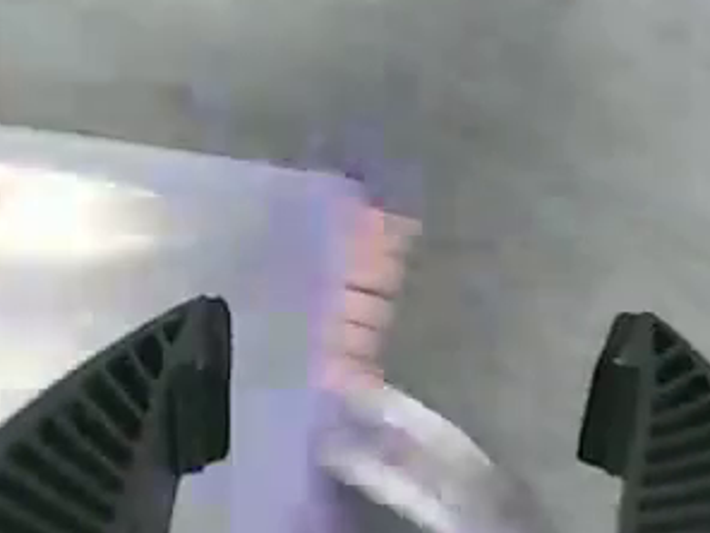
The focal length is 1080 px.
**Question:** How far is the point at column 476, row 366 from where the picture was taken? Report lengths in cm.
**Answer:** 23.8

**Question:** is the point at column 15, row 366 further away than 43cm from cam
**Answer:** No.

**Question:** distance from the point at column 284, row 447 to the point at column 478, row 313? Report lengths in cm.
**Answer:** 5.1

